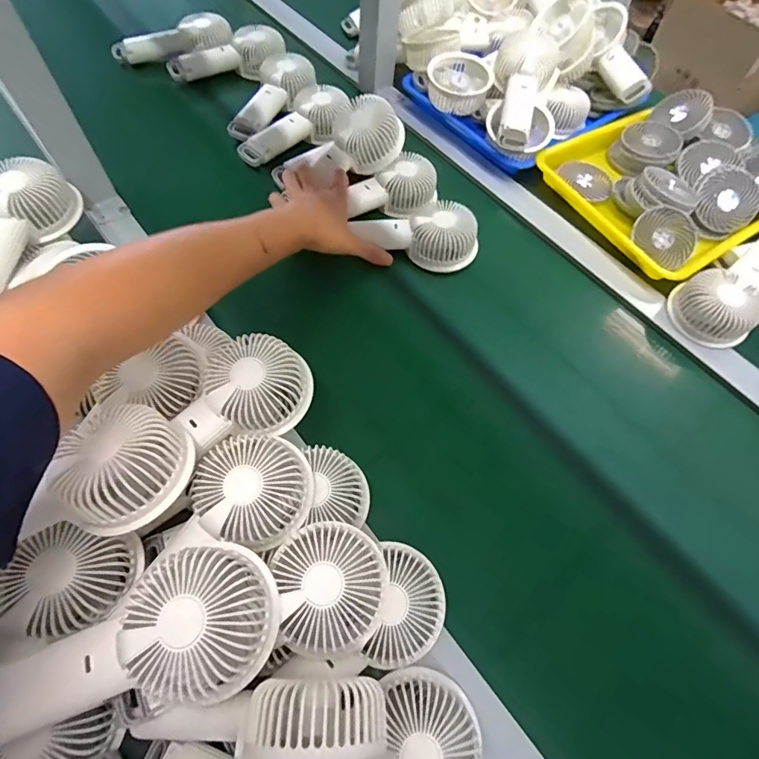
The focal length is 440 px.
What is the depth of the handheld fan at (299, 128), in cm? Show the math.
Edges: (254, 167), (343, 91)
True span ≈ 16.4 cm
Apparent span = √((343 − 254)² + (167 − 91)²) = 117 px
Distance = focal length × true span ÷ apparent span = 440 × 16.4 ÷ 117 = 61.7 cm
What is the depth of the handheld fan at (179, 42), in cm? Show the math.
Edges: (113, 56), (229, 23)
True span ≈ 19.0 cm
Apparent span = √((229 − 113)² + (56 − 23)²) = 121 px
Distance = focal length × true span ÷ apparent span = 440 × 19.0 ÷ 121 = 69.1 cm
